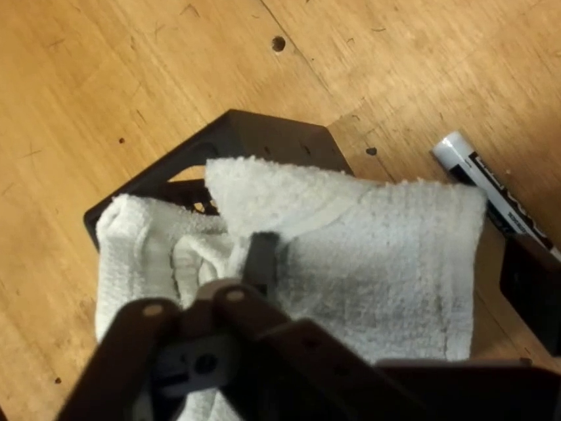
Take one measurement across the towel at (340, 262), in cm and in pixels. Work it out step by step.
Physical span ≈ 13.7 cm
Edge pixels: (99, 242), (473, 273)
Span in the image = √((473 - 99)² + (273 - 242)²) = 375 px
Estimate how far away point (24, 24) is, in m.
0.36
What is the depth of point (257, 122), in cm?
19.2
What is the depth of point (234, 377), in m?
0.12
